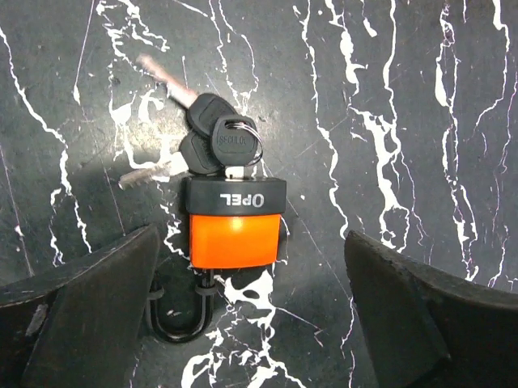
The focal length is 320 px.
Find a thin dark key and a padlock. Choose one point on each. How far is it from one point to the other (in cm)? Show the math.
Thin dark key: pixel (195, 158), depth ≈ 15.5 cm
Padlock: pixel (235, 213), depth ≈ 14.0 cm
Gap across the image ≈ 3.3 cm
Depth gap = 15.5 − 14.0 = 1.5 cm
Straight-line distance = √(gap across the image² + depth gap²) = √(3.3² + 1.5²) = 3.6 cm
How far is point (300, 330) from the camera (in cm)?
18.4
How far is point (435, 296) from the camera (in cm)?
7.5
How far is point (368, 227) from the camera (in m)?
0.194
